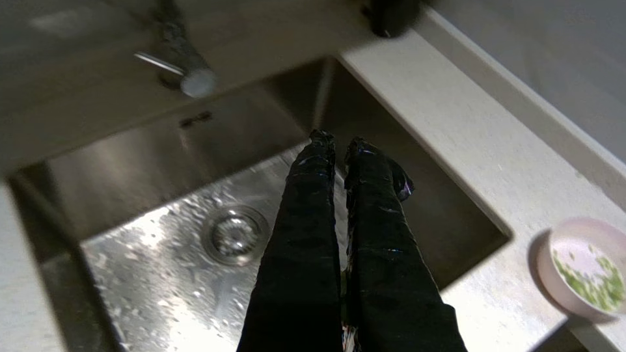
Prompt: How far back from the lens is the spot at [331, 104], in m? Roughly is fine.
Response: 0.72 metres

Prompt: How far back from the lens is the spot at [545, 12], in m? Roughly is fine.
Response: 0.57 metres

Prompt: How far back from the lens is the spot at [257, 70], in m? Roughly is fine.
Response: 0.66 metres

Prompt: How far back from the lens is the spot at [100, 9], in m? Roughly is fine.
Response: 0.53 metres

